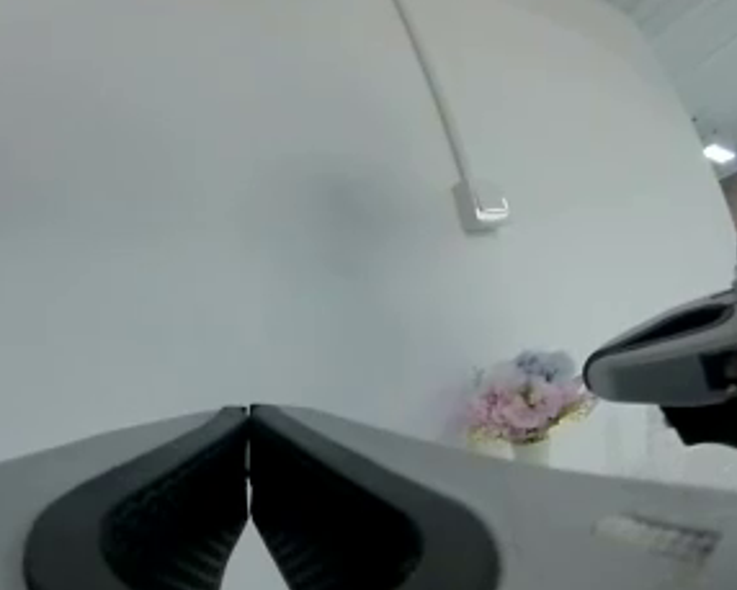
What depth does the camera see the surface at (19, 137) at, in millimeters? 374 millimeters or so.
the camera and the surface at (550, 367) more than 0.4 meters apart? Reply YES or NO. YES
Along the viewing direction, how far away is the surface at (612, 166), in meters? The depth is 1.060 meters.
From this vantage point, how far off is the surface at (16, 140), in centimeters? About 37.2 centimeters from the camera.
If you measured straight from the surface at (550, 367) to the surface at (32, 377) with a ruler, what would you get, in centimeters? My estimate is 70.1 centimeters.
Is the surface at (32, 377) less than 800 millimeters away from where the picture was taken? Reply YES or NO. YES
